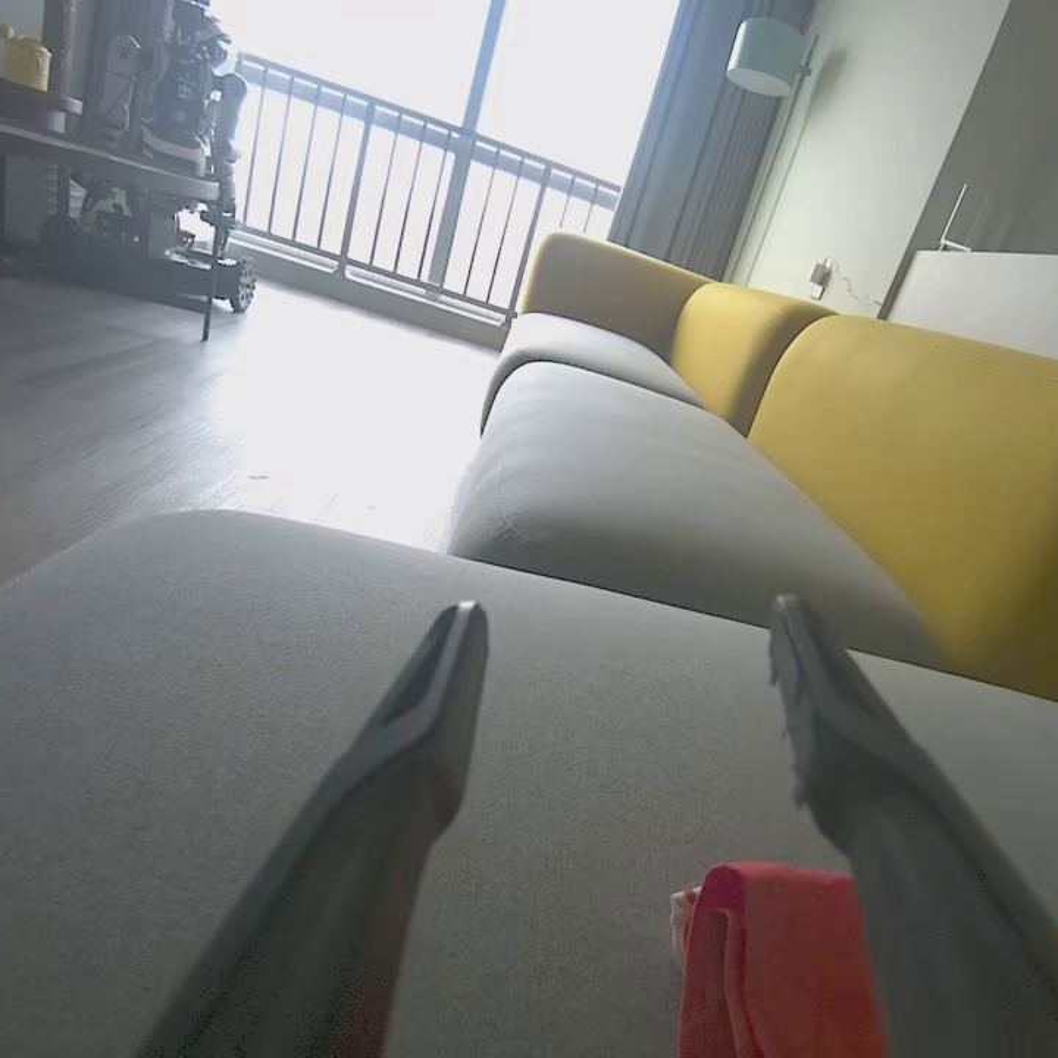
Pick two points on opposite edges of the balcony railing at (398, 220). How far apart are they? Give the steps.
Real size ~ 78.6 cm
Opposite edges: (378, 278), (434, 117)
Size in the image = sqrt((434 - 378)**2 + (278 - 117)**2) = 170 px
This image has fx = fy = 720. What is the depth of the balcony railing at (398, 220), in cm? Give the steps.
Depth = focal length * real size / size in the image = 720 * 78.6 / 170 = 332.9 cm
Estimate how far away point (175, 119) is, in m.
2.232
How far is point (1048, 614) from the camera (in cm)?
77.2
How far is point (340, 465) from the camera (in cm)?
157.2
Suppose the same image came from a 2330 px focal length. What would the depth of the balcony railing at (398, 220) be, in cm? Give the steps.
Depth = focal length * real size / size in the image = 2330 * 78.6 / 170 = 1077.3 cm
